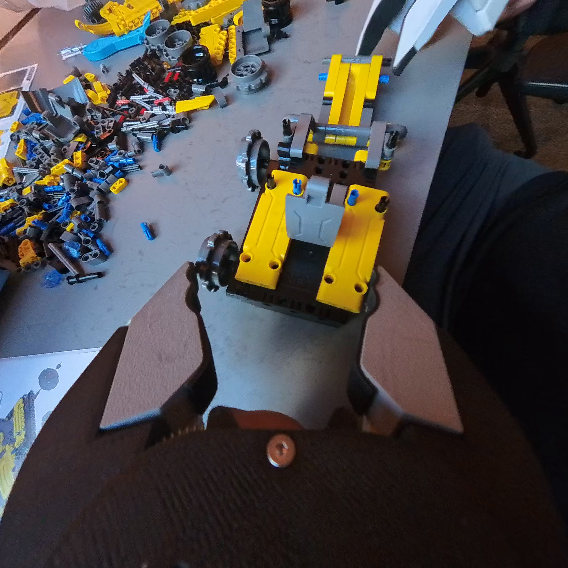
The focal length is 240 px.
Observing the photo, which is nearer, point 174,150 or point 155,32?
point 174,150

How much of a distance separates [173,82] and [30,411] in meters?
0.307

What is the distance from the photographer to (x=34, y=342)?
0.585 feet

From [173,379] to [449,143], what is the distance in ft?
1.174

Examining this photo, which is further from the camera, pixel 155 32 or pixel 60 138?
pixel 155 32

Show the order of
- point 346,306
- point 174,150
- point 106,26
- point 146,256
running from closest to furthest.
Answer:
point 346,306 < point 146,256 < point 174,150 < point 106,26

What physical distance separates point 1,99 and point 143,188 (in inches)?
10.77

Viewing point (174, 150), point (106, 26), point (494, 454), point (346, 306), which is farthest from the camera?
point (106, 26)

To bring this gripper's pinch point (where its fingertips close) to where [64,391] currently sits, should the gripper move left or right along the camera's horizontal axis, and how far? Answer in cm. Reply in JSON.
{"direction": "left", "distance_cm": 14.8}

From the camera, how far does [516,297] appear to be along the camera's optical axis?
0.156 metres

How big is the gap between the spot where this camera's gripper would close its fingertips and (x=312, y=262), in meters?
0.024

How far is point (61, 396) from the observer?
16.1 centimetres

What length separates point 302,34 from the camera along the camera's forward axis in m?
0.247

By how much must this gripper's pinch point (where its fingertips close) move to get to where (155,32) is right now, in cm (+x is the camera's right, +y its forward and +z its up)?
(-14.9, 12.4, 27.7)

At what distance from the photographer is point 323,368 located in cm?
14.4

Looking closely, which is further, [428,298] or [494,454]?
[428,298]

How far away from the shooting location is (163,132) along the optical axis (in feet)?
0.739

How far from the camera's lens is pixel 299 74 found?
22.8cm

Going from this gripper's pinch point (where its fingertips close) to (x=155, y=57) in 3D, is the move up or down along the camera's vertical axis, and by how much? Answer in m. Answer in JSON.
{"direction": "up", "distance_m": 0.237}

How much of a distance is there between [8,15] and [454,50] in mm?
624

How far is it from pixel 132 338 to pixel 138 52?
0.373 m

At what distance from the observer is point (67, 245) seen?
0.637ft

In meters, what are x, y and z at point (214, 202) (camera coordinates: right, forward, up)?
(-0.057, 0.196, 0.067)

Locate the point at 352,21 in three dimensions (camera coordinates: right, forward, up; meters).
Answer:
(0.069, 0.241, 0.265)

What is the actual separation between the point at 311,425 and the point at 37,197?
295 mm

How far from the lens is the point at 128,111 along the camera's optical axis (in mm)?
246

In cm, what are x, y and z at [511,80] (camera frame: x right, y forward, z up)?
(74.1, 77.7, 66.5)
